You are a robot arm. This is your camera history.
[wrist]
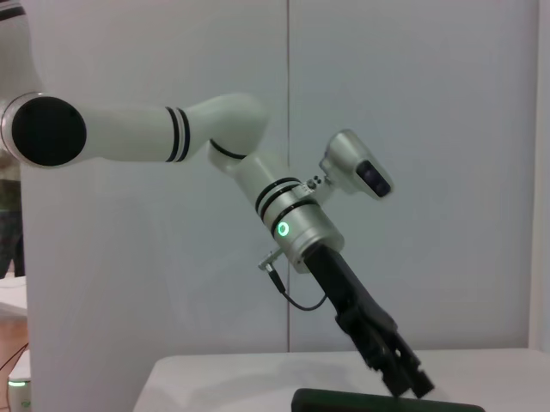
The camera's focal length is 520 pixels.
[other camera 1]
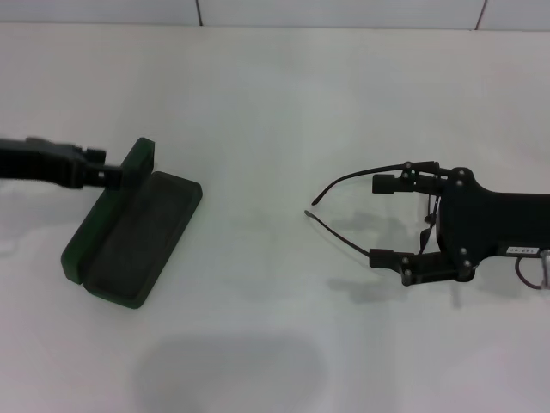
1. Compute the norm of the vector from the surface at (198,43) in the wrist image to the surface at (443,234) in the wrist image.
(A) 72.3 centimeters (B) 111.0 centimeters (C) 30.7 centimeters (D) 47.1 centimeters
(D) 47.1 centimeters
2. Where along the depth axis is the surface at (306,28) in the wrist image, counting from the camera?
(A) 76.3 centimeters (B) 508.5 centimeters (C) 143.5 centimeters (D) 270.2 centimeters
(A) 76.3 centimeters
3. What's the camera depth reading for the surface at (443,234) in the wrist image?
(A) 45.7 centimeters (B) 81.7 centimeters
(B) 81.7 centimeters
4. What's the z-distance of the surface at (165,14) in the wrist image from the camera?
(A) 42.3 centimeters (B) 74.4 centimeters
(B) 74.4 centimeters
